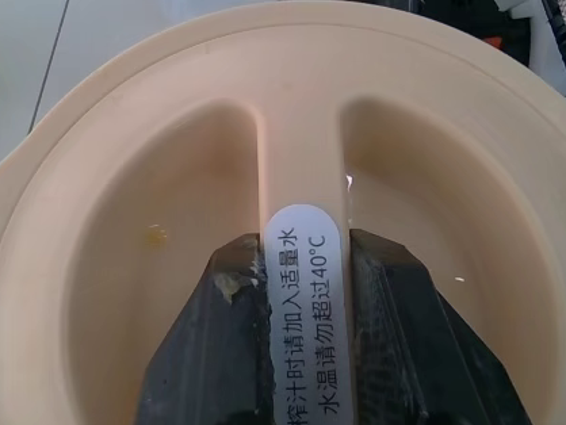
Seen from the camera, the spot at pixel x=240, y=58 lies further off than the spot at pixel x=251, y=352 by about 44 millimetres.
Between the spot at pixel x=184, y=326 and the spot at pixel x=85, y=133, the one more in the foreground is the spot at pixel x=184, y=326.
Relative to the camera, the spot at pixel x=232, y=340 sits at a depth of 68 millimetres.
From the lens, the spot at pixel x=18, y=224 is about 100 millimetres away.
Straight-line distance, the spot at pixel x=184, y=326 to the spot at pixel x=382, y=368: 27 millimetres.
